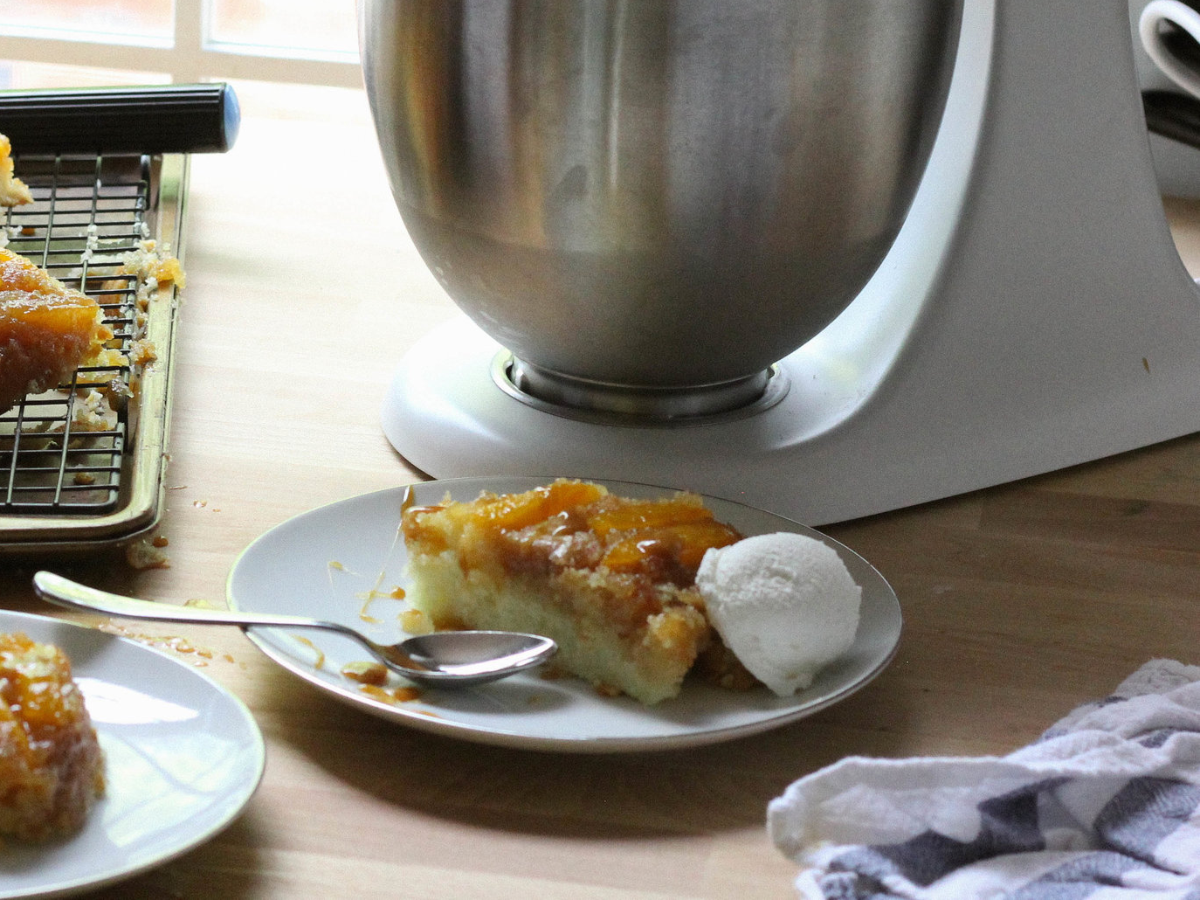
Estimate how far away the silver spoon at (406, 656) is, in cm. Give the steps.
Edge pixels: (34, 587), (552, 657)
True span across the line of sight ≈ 15.1 cm
Span in pixels = √((552 - 34)² + (657 - 587)²) = 523 px
Focal length ≈ 4340 px
Depth = focal length · true span / span in pixels = 4340 · 15.1 / 523 = 125.3 cm
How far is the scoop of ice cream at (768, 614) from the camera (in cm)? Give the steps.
Edge pixels: (709, 549), (817, 672)
True span across the line of sight ≈ 4.6 cm
Span in pixels = √((817 - 709)² + (672 - 549)²) = 164 px
Depth = focal length · true span / span in pixels = 4340 · 4.6 / 164 = 121.7 cm
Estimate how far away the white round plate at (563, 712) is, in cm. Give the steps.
Edge pixels: (229, 582), (897, 645)
True span across the line of sight ≈ 19.6 cm
Span in pixels = √((897 - 229)² + (645 - 582)²) = 671 px
Depth = focal length · true span / span in pixels = 4340 · 19.6 / 671 = 126.8 cm
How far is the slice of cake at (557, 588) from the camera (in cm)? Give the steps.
Edge pixels: (405, 538), (741, 538)
True span across the line of sight ≈ 9.8 cm
Span in pixels = 741 - 405 = 336 px
Depth = focal length · true span / span in pixels = 4340 · 9.8 / 336 = 126.6 cm
